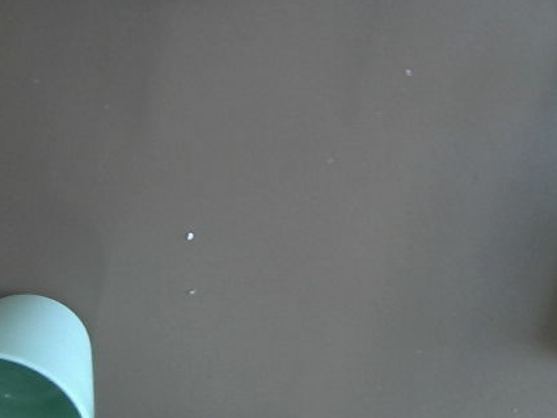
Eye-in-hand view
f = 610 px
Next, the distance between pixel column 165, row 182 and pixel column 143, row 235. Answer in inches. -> 1.1 in
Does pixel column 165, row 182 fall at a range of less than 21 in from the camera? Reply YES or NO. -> YES
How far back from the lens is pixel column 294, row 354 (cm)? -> 31.2 cm
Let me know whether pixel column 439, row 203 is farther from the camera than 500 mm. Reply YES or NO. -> NO
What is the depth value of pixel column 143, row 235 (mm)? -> 284 mm
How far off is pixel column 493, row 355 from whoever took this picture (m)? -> 0.333 m
